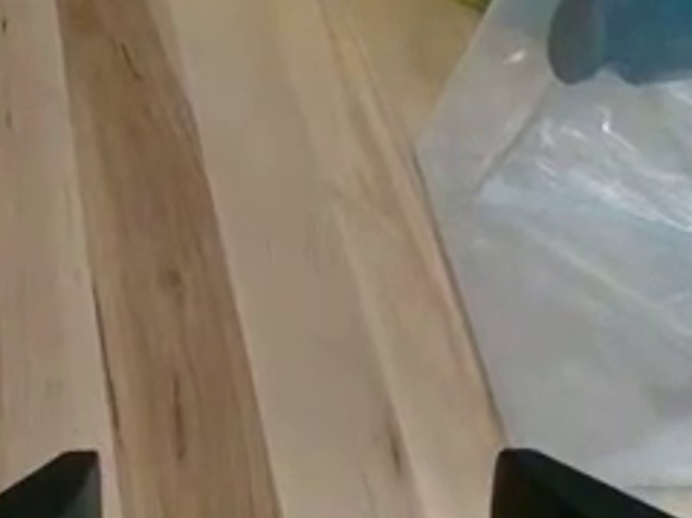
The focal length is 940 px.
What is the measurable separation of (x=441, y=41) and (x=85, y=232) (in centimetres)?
20.0

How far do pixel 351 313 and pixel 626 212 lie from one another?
8.9 cm

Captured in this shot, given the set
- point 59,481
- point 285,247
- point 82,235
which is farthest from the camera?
point 285,247

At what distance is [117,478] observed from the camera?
0.771ft

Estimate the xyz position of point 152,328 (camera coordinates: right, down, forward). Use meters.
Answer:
(-0.056, 0.020, 0.268)

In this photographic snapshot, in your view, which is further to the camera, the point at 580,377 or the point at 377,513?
the point at 580,377

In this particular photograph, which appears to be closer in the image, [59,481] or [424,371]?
[59,481]

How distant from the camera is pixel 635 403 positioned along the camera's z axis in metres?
0.318

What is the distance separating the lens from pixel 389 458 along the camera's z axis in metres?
0.275

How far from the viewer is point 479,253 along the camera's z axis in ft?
1.115

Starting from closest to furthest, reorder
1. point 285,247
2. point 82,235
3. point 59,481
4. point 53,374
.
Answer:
point 59,481, point 53,374, point 82,235, point 285,247

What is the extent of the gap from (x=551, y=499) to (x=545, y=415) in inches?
8.73

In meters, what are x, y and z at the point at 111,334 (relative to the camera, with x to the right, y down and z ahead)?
(-0.067, 0.021, 0.261)

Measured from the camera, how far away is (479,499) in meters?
0.280

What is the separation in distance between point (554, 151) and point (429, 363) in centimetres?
7.6

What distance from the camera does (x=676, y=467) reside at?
314 mm

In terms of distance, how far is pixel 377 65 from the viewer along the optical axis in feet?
1.270

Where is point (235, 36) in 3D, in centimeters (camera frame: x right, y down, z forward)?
(-4.3, -8.5, 36.3)

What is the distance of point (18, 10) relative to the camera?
0.324 meters

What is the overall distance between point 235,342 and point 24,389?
0.213 feet

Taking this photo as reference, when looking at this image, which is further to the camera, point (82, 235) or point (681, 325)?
point (681, 325)

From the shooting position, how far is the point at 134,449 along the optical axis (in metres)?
0.242

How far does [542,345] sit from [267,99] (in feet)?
0.429
